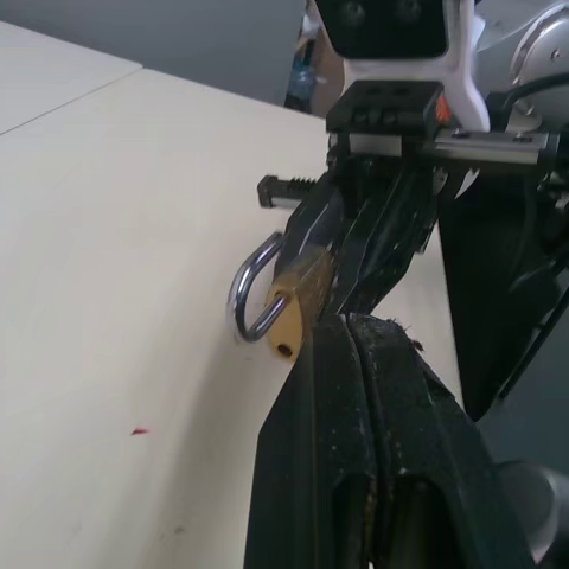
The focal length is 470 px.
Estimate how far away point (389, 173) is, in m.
0.154
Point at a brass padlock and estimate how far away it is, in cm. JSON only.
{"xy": [302, 283], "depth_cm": 11.6}
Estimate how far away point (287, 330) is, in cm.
11.7
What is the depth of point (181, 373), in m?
0.233
